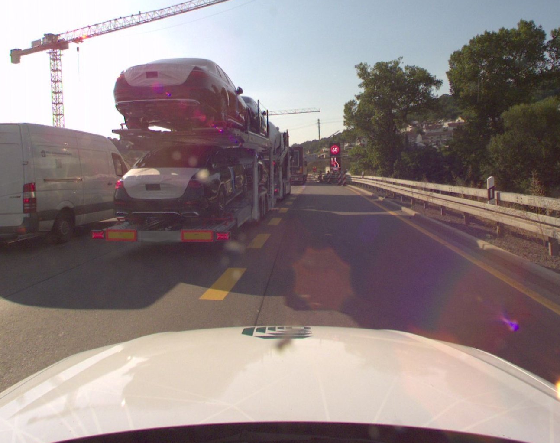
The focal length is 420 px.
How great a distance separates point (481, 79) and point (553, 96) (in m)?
13.0

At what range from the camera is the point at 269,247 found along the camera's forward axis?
27.1 feet

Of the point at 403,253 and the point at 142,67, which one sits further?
the point at 403,253

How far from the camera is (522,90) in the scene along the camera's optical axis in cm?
6366

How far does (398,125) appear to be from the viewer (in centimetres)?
7726

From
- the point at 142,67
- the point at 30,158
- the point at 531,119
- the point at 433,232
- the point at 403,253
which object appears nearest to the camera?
the point at 142,67

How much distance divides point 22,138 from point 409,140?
7705 cm

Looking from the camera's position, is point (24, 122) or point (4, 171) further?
point (24, 122)

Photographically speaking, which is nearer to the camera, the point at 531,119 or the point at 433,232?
the point at 433,232

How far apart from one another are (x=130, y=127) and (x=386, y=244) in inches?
208

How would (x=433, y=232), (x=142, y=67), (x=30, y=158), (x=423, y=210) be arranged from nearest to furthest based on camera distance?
1. (x=142, y=67)
2. (x=30, y=158)
3. (x=433, y=232)
4. (x=423, y=210)

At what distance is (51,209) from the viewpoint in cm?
876

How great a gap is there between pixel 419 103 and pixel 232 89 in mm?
75165

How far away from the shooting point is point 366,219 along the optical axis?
40.3 ft

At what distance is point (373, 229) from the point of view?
10.4m

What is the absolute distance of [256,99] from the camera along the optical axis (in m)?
11.1

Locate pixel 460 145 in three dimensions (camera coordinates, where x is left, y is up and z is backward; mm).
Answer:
(-31186, 13100, -72496)

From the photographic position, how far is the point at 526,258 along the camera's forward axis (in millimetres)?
6432

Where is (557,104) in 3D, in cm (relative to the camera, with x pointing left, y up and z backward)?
(-3725, 1556, -5592)

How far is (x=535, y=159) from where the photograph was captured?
59726 mm

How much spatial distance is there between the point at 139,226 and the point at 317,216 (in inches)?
273

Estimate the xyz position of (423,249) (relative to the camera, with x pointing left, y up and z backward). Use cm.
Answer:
(-254, -46, -766)

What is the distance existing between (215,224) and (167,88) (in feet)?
8.24
